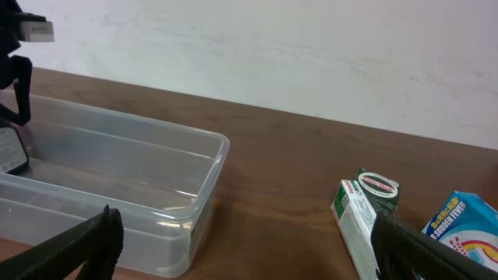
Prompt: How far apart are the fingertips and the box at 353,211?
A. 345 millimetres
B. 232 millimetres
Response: B

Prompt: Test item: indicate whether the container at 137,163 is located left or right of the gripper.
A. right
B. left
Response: B

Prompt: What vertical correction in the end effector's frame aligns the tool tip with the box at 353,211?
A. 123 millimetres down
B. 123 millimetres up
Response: A

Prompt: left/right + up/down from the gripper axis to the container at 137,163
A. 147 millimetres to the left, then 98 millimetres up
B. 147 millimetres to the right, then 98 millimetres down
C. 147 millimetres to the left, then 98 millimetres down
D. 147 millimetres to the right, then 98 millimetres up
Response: C

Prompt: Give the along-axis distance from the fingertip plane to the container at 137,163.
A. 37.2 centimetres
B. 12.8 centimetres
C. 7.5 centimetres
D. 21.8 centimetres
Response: D

